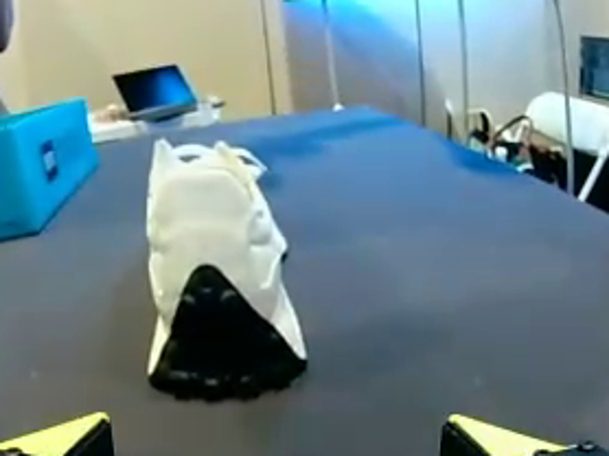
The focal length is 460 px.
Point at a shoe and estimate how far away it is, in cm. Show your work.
Location: (228, 340)
Edge pixels: (150, 270), (279, 268)
Size in the image = sqrt((279 - 150)^2 + (270 - 268)^2) = 129 px
True size: about 6.7 cm
Depth = focal length * true size / size in the image = 460 * 6.7 / 129 = 23.9 cm
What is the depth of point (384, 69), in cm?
225.9
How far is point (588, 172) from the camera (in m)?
1.179
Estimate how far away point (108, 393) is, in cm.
25.2
